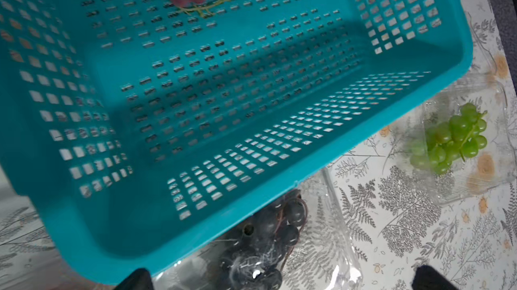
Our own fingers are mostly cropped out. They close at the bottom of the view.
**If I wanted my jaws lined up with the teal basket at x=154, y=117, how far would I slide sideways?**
left 0.110m

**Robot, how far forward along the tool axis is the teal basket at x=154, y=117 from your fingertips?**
approx. 0.154m

